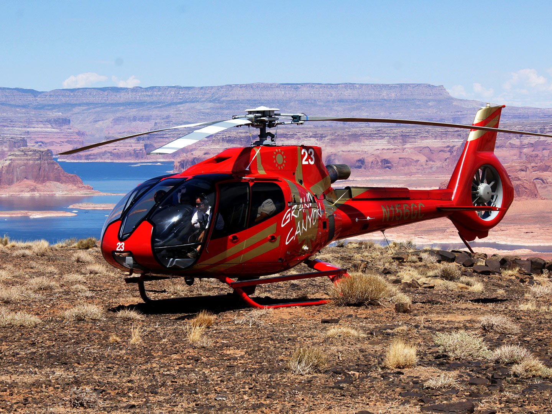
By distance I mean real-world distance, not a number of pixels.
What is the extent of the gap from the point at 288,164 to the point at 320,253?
1075cm

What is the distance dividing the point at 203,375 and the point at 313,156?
22.2ft

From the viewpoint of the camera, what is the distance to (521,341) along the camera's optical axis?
31.4 feet

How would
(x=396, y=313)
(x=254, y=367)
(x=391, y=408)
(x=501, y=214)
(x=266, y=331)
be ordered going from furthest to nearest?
(x=501, y=214)
(x=396, y=313)
(x=266, y=331)
(x=254, y=367)
(x=391, y=408)

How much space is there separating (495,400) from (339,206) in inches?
299

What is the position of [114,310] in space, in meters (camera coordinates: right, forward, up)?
(-2.95, 12.11, -1.89)

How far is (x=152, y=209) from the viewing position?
10940 millimetres

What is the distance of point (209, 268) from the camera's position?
11418mm

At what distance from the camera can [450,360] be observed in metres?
8.47

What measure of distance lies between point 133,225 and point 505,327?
239 inches

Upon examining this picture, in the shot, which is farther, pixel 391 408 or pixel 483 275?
pixel 483 275

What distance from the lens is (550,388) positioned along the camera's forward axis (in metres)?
7.18

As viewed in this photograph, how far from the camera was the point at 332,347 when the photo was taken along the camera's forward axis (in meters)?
9.10

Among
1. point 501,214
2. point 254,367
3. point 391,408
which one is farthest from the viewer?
point 501,214

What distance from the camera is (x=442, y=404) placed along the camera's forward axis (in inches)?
263

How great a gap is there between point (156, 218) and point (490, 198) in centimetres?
982

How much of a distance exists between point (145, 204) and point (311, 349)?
161 inches

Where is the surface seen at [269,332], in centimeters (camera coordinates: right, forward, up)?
(-10, 1009, -191)

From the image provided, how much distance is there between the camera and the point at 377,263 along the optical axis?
20971mm

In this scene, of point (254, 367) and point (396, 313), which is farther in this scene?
point (396, 313)

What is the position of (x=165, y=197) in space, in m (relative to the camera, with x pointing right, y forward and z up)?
(-1.84, 11.03, 0.16)

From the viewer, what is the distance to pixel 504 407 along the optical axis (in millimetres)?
6600

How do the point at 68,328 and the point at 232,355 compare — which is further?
the point at 68,328
